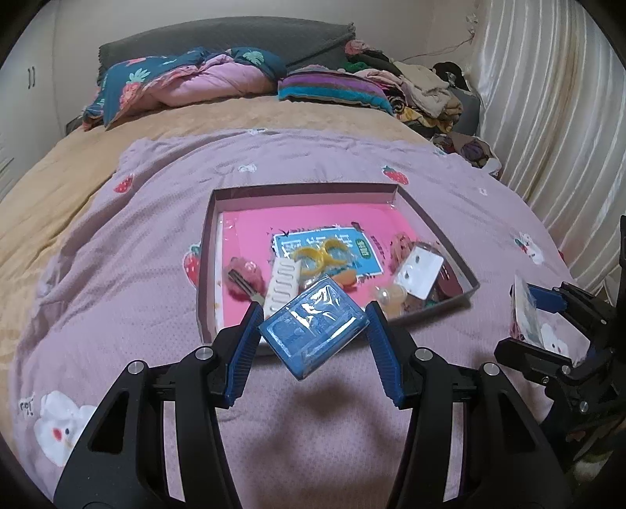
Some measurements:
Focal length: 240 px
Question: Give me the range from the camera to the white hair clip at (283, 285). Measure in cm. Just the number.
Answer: 21.2

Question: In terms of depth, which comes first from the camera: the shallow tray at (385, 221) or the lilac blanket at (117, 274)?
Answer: lilac blanket

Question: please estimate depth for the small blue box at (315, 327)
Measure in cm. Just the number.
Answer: 10.0

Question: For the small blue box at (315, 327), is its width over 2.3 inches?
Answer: no

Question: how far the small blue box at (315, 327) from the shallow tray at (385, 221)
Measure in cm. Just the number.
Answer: 29.9

